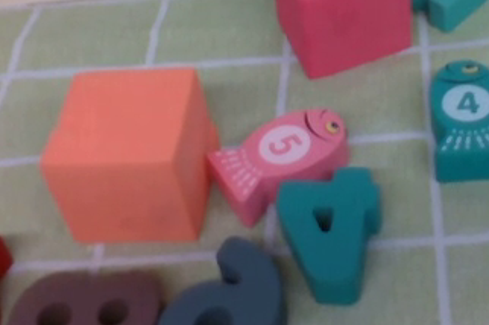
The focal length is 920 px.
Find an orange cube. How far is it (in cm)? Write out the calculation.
Position in the image: (123, 158)
Opposite edges: (129, 70), (129, 242)
Size in the image = 242 - 70 = 172 px
Physical size ≈ 5.0 cm
Distance from the camera = focal length × physical size / size in the image = 920 × 5.0 / 172 = 26.7 cm
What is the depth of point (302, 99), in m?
0.311
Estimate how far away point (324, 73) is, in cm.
31.4
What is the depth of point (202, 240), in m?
0.270
